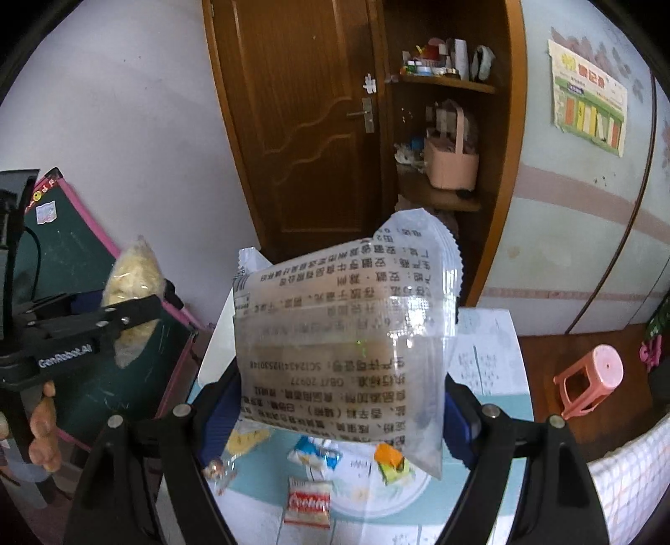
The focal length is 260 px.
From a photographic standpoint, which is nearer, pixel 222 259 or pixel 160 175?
pixel 160 175

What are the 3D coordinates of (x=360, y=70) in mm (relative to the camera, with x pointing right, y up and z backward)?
(116, 1036, -886)

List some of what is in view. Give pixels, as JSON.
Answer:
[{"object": "pink stool", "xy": [595, 377]}]

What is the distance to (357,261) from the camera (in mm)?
81

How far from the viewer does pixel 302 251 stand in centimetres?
176.8

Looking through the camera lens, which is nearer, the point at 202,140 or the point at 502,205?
the point at 502,205

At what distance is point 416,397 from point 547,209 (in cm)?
93.9

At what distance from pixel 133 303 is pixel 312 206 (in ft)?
4.805

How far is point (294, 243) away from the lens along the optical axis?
1731 millimetres

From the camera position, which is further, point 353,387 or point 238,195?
point 238,195

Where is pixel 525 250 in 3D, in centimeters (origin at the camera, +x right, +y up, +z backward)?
(70.8, 14.5, -76.0)

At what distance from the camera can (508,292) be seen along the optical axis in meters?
0.916

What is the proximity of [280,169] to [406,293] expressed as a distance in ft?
4.878

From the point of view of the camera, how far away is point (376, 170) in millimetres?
1277

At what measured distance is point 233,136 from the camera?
119.1 centimetres

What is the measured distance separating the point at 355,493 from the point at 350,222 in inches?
56.77

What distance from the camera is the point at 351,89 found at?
0.968 metres

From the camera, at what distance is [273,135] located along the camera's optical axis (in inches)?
47.18
